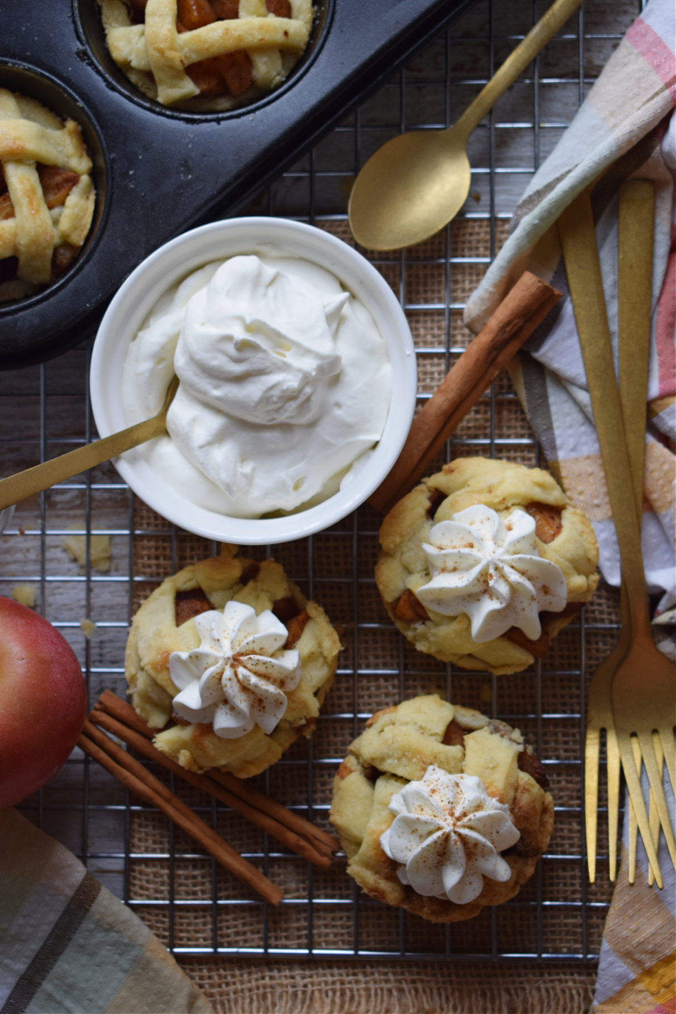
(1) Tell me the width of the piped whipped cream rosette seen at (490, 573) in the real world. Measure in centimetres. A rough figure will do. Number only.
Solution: 4
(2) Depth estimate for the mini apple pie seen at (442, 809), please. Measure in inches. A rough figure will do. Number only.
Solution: 13
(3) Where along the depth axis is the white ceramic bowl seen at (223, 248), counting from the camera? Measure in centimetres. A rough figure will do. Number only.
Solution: 33
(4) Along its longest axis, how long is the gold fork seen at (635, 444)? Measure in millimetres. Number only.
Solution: 223
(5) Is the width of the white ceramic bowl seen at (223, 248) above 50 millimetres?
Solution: yes
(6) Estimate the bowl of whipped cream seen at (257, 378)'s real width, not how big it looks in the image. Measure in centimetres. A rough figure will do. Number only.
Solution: 9
